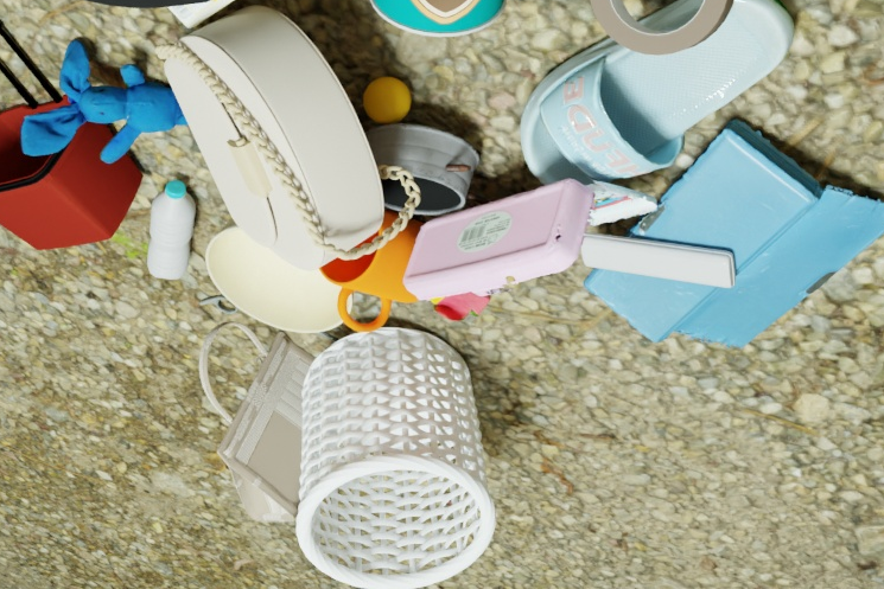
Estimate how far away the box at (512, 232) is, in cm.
90.3
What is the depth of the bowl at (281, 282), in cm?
106.5
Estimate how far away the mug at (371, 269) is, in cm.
98.7
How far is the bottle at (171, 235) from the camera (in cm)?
112.2
